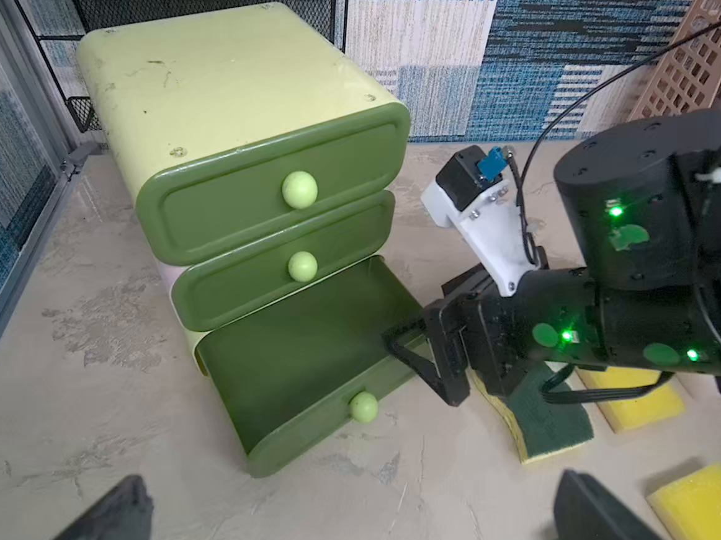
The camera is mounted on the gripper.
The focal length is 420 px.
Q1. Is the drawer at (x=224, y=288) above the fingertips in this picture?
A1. yes

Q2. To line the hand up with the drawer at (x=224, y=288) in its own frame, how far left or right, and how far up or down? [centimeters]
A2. left by 10.1 cm, down by 6.9 cm

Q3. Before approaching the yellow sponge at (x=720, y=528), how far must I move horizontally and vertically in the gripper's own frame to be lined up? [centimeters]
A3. right by 27.9 cm, down by 23.0 cm

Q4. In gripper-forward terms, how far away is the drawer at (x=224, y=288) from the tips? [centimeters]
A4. 20.6 cm

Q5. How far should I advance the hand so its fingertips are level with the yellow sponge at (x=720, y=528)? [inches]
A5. 5.4 in

